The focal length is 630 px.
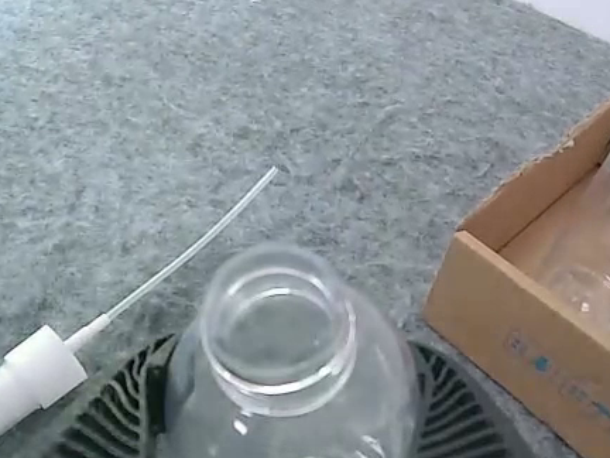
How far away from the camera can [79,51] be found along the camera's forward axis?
355 millimetres

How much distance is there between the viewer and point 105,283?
252 mm

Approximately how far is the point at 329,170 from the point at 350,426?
0.21 m

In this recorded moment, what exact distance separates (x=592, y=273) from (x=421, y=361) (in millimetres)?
187

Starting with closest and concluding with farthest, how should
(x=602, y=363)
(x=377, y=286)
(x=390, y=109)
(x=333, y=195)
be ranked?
(x=602, y=363) → (x=377, y=286) → (x=333, y=195) → (x=390, y=109)

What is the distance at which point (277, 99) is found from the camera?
34.6 cm

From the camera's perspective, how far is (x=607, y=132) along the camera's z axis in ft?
1.01

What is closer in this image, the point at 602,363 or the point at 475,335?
the point at 602,363

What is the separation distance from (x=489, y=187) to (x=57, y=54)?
0.24 meters

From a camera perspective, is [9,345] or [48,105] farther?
[48,105]

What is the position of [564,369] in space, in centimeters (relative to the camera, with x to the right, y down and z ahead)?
(8.5, 4.6, 21.1)

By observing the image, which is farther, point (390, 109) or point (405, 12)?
point (405, 12)

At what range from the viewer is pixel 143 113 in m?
0.33

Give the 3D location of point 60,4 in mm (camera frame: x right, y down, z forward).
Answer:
(-149, -136, 385)

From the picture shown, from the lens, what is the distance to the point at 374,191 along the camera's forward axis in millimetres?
306

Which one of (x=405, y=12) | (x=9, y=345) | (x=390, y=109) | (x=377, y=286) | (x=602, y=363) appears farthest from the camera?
(x=405, y=12)

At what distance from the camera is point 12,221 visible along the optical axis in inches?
10.58

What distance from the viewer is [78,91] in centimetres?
33.1

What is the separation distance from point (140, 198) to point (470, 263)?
14.9cm

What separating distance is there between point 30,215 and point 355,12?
0.827 feet

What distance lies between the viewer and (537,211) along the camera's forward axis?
0.30 m

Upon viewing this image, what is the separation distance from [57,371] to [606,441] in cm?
18.3

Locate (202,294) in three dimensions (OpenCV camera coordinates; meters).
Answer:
(-0.041, 0.026, 0.253)
